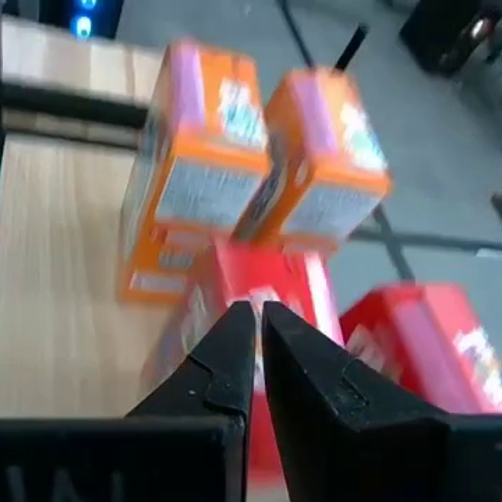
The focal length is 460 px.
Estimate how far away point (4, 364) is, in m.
0.21
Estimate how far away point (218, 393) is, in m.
0.06
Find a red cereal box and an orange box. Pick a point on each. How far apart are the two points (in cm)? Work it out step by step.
Red cereal box: at (413, 329), depth ≈ 15.3 cm
Orange box: at (326, 186), depth ≈ 19.4 cm
Difference across the image ≈ 5.8 cm
Depth difference = 19.4 - 15.3 = 4.1 cm
Total distance = √(difference across the image² + depth difference²) = √(5.8² + 4.1²) = 7.1 cm
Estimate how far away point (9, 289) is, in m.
0.24
